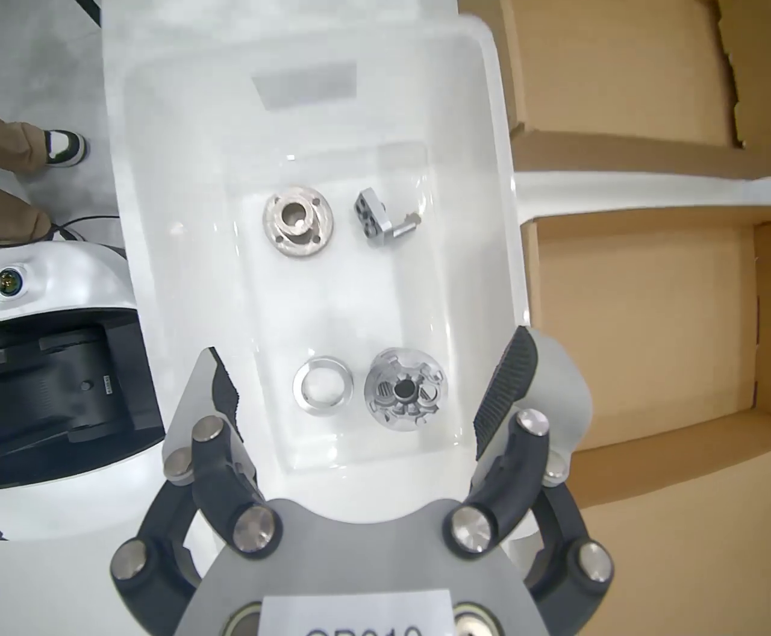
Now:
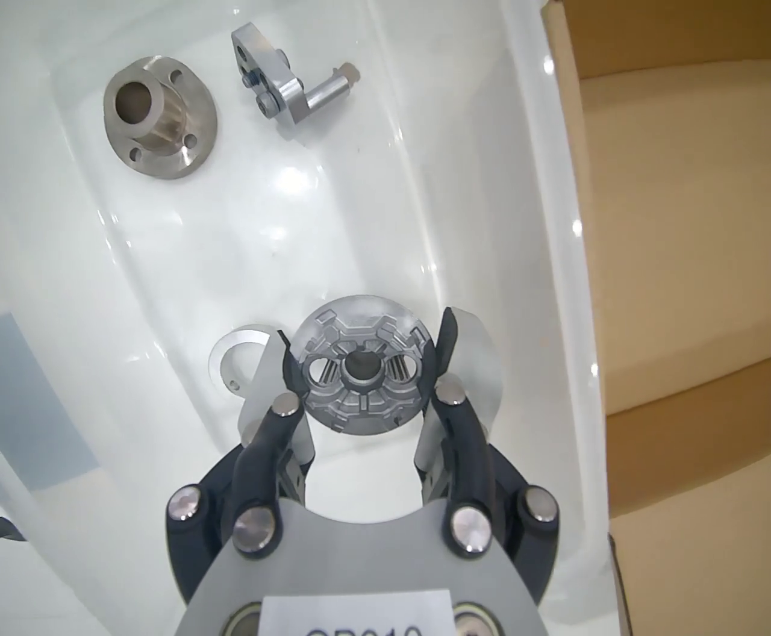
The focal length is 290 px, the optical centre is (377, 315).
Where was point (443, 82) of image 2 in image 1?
[468, 232]
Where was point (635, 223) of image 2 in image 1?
[577, 327]
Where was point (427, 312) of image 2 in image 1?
[443, 364]
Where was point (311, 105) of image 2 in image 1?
[394, 235]
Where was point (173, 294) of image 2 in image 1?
[277, 329]
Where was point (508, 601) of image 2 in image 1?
on the gripper
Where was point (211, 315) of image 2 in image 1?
[298, 348]
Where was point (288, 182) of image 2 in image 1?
[368, 273]
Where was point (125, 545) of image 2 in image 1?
hidden
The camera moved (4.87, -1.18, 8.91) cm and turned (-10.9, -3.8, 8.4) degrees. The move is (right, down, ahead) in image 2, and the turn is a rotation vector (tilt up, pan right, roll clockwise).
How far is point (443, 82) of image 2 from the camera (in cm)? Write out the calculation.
Match in image 1: (468, 232)
Lens distortion: too large to triangulate
Depth: about 14.4 cm
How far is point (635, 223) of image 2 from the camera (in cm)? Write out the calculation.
Match in image 1: (577, 327)
Lens distortion: too large to triangulate
Depth: about 17.1 cm
